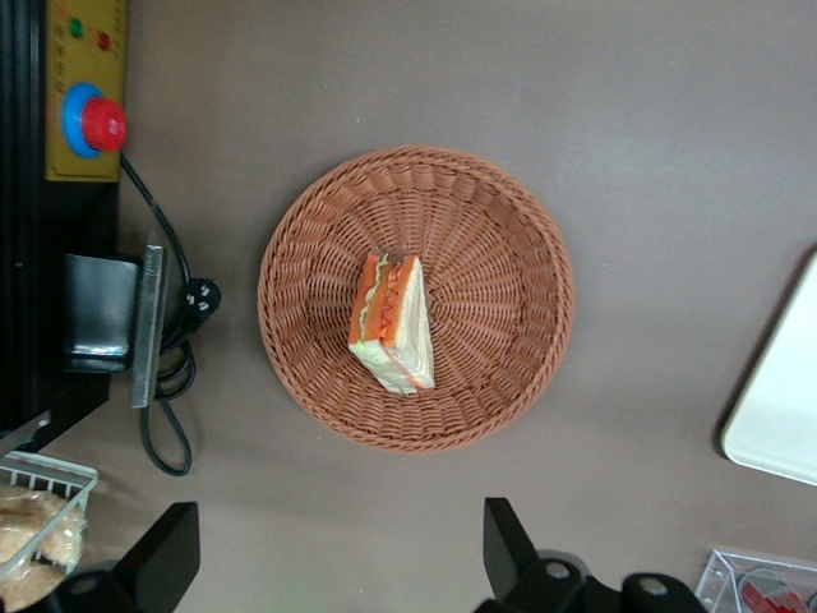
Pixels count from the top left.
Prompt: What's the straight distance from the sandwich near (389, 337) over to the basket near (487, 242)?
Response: Roughly 160 millimetres

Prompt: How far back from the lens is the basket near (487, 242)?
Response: Roughly 484 millimetres

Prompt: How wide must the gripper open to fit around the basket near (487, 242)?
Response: Roughly 290 millimetres

